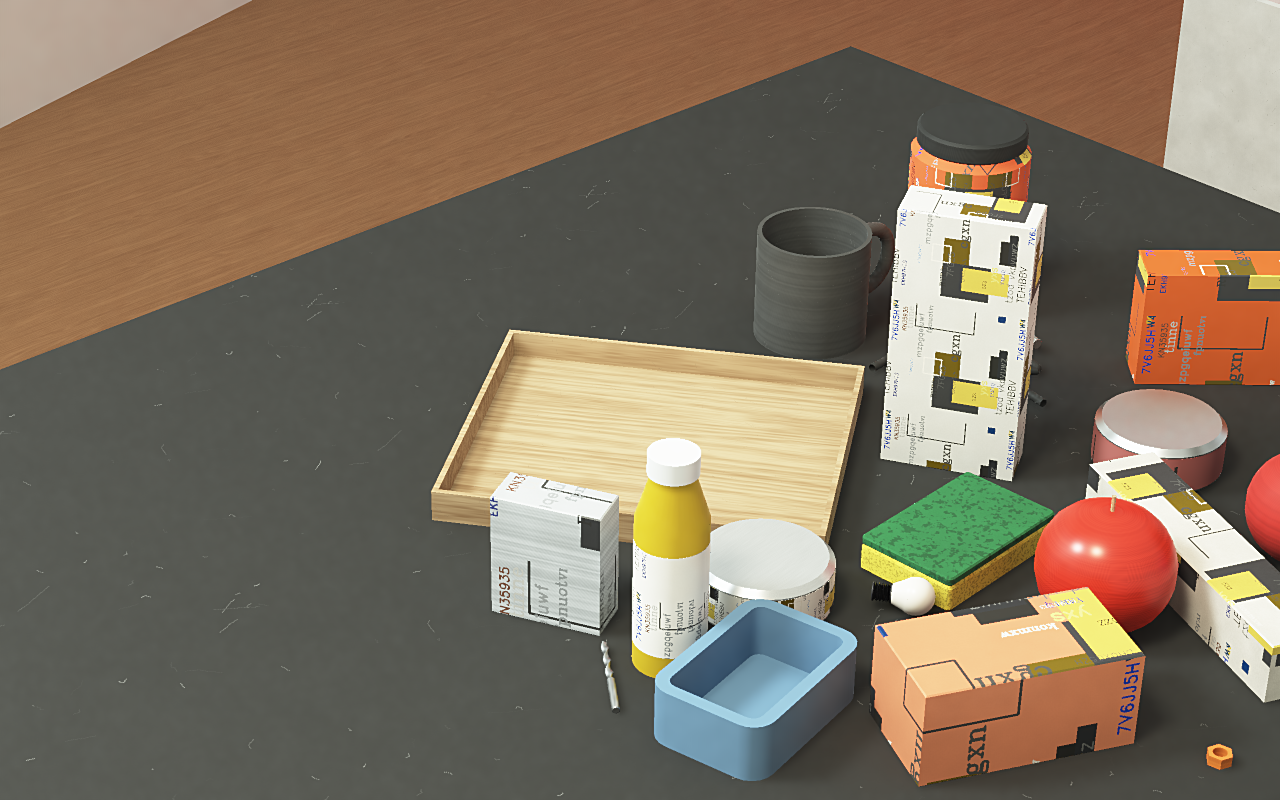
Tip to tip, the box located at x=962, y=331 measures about 0.19m.
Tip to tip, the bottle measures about 0.13m.
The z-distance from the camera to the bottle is 1.47m.
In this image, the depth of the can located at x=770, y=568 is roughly 1.55m.
